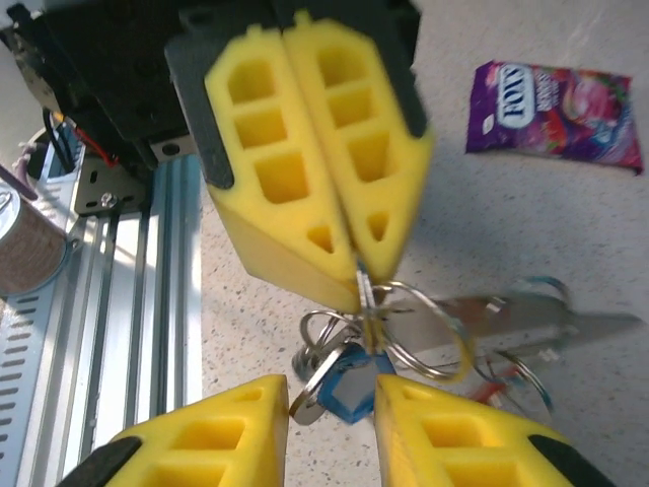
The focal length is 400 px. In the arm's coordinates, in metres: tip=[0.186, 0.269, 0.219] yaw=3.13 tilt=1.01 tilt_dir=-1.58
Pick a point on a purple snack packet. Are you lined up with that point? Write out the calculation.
Purple snack packet: at (553, 112)
Spot straight below the gripper: (334, 457)
Error right in the image ≈ 0.222 m
Error up in the image ≈ 0.301 m
Image right, in the arm's axes = (cos(yaw), sin(yaw)) = (cos(3.13), sin(3.13)) = (-1.000, 0.012)
Image up, in the arm's axes = (-sin(yaw), cos(yaw)) = (-0.012, -1.000)
Move = error right × image right + error up × image up = 0.222 × (-1.000, 0.012) + 0.301 × (-0.012, -1.000) = (-0.226, -0.298) m
New position = tip + move = (0.186, 0.269) + (-0.226, -0.298) = (-0.040, -0.029) m
Distance to move = √((-0.226)² + (-0.298)²) = 0.374 m
Lined up (within 0.02 m)? 0.374 ≥ 0.02, so no
